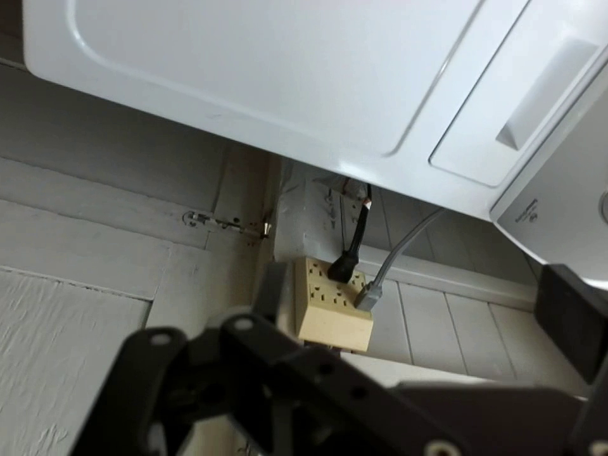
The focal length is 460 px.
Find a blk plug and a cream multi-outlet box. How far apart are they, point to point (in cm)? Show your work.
Blk plug: pixel (345, 267), depth ≈ 54.7 cm
Cream multi-outlet box: pixel (335, 323), depth ≈ 51.9 cm
Difference across the image ≈ 6.2 cm
Depth difference = 54.7 - 51.9 = 2.8 cm
Total distance = √(difference across the image² + depth difference²) = √(6.2² + 2.8²) = 6.8 cm
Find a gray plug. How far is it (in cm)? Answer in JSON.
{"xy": [368, 296], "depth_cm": 52.6}
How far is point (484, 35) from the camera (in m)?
0.422
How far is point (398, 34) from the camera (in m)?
0.422
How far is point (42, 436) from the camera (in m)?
0.410
